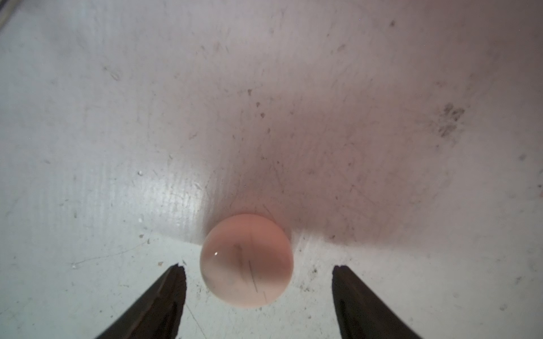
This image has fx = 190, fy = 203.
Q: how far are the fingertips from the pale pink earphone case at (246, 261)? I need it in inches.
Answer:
0.5 in
